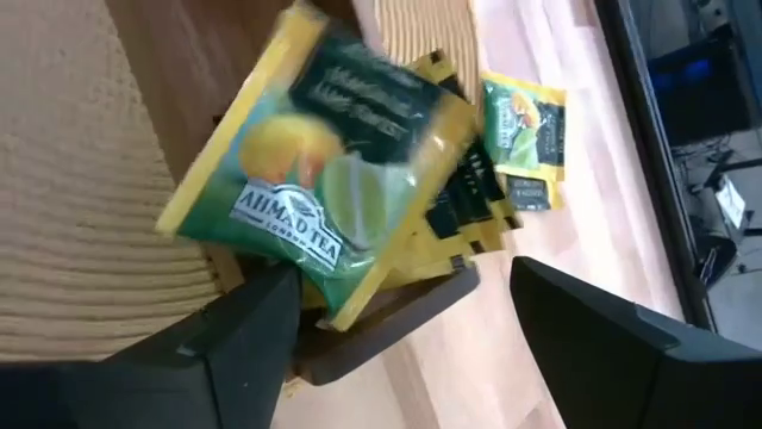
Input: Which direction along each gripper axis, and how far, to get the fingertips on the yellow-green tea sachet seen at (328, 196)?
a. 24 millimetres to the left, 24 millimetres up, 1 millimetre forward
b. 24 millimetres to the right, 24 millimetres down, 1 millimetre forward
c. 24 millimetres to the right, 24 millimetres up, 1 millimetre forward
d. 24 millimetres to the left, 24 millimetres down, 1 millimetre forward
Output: a. 24 millimetres to the left, 24 millimetres up, 1 millimetre forward
